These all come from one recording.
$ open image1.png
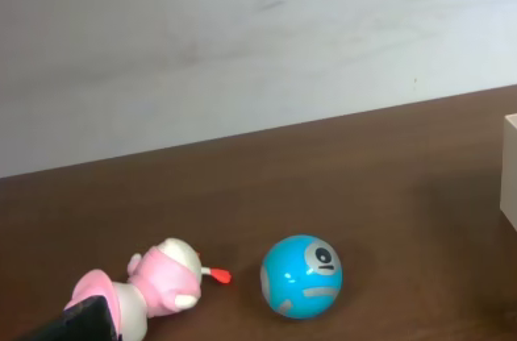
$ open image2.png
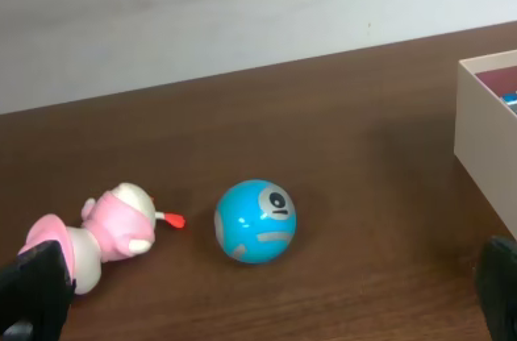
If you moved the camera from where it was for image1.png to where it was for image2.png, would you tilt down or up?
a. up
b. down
b
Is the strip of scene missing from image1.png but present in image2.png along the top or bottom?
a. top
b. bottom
b
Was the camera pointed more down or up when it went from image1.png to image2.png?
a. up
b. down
b
